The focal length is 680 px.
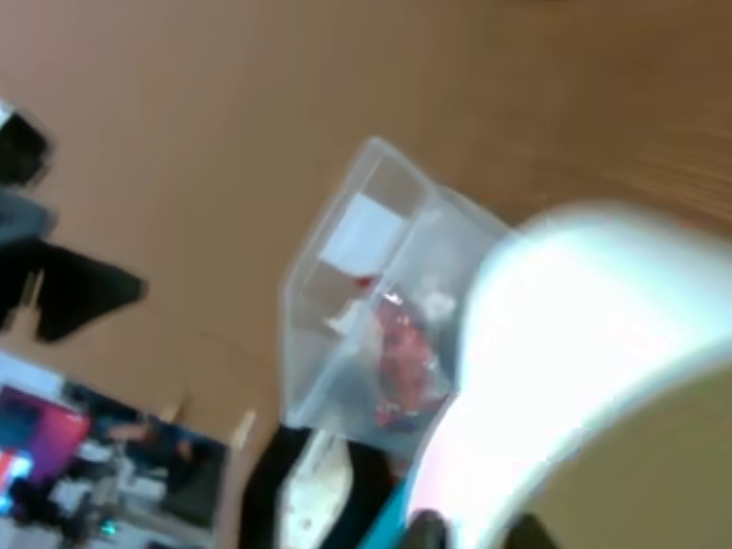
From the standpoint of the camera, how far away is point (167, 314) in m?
1.064

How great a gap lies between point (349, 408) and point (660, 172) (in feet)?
0.828

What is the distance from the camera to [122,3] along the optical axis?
93.3cm

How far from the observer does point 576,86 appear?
0.575 metres

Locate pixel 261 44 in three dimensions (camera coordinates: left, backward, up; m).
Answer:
(0.137, -0.968, 0.312)

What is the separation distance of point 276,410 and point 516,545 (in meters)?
0.963

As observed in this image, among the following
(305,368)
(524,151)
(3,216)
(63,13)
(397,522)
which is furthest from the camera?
(63,13)

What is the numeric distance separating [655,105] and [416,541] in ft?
1.396

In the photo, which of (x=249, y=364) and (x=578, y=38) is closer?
(x=578, y=38)

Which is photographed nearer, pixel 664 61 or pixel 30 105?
pixel 664 61

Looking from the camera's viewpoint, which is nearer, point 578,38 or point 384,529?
point 384,529

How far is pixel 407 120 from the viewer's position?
3.338 feet

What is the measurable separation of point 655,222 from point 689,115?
0.078 metres

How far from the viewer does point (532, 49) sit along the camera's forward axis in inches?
28.82

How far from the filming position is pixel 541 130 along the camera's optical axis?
59.7 centimetres

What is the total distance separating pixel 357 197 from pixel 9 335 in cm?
60.8

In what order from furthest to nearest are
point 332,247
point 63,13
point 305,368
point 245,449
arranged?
point 245,449 > point 63,13 > point 332,247 > point 305,368

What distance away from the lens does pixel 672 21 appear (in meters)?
0.470

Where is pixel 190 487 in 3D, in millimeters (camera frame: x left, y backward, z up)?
(804, -3300, -1002)

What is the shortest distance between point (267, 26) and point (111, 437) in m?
2.793

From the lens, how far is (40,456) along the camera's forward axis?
3.199 metres

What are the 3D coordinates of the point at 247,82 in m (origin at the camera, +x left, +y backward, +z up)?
(0.158, -0.980, 0.264)

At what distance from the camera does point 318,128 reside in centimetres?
100.9
